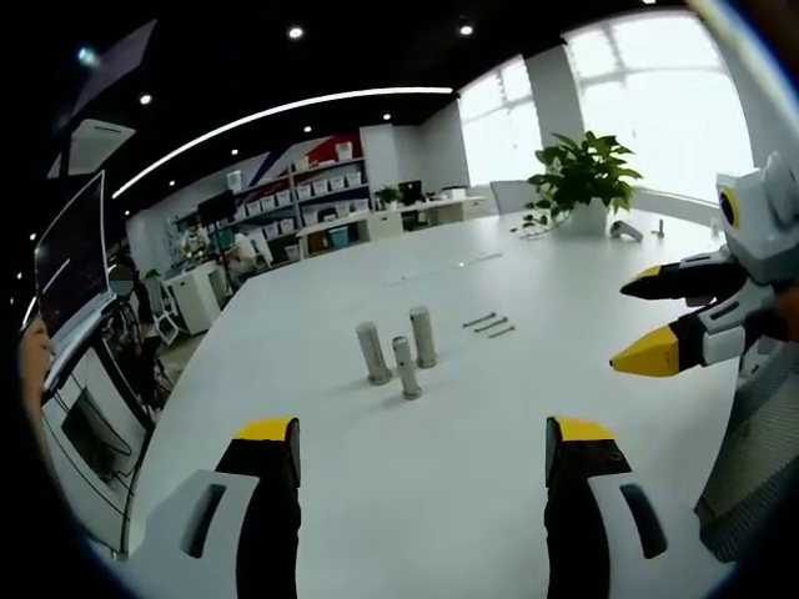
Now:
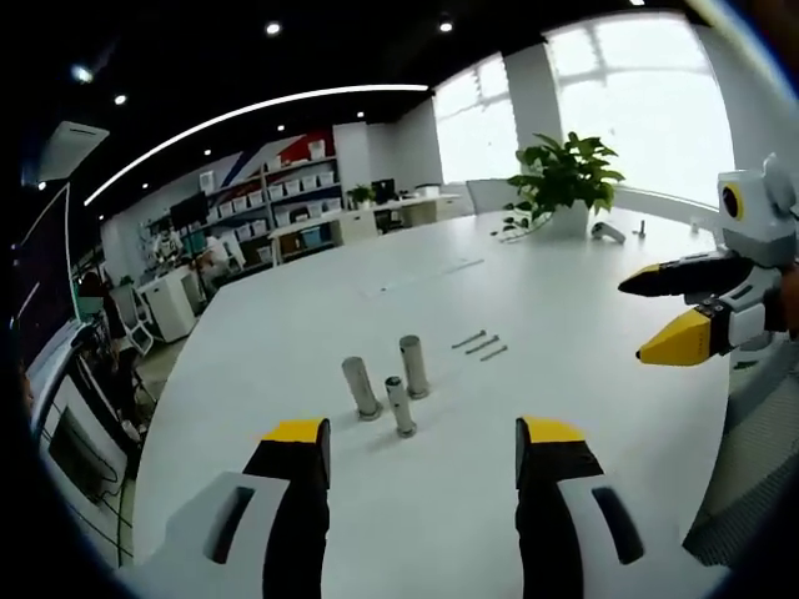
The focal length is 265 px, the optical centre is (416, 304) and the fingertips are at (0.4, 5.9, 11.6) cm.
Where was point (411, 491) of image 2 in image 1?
[411, 447]
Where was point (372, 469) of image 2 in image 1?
[378, 427]
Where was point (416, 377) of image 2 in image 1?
[425, 348]
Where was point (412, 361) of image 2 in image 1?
[421, 332]
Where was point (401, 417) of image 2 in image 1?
[407, 380]
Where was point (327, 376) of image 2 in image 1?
[344, 350]
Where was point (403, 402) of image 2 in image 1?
[409, 366]
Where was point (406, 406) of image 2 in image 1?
[412, 367]
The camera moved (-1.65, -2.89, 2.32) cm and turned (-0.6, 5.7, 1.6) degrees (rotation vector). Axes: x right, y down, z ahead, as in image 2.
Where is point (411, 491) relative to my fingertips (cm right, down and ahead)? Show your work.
Match in image 1: (411, 447)
Lens distortion: too large to triangulate
Depth ≈ 16.3 cm
Right of the camera ≈ -0.4 cm
Down from the camera ≈ 14.0 cm
From the fingertips = (right, down, depth) - fingertips = (-0.4, 14.0, 16.3) - (0.4, 5.9, 11.6) = (-0.8, 8.1, 4.7) cm
Between the fingers? no
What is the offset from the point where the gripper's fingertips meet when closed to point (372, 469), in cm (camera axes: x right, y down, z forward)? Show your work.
Match in image 1: (378, 427)
Lens distortion: too large to triangulate
Depth ≈ 18.4 cm
Right of the camera ≈ -3.6 cm
Down from the camera ≈ 13.5 cm
From the fingertips = (right, down, depth) - fingertips = (-3.6, 13.5, 18.4) - (0.4, 5.9, 11.6) = (-4.0, 7.6, 6.8) cm
Between the fingers? no
